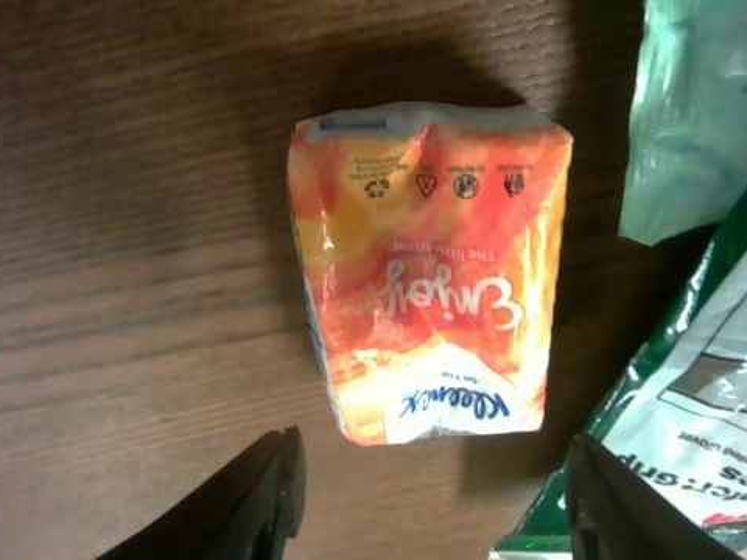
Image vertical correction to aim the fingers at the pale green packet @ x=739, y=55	up
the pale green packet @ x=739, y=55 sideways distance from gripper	right: 0.06 metres
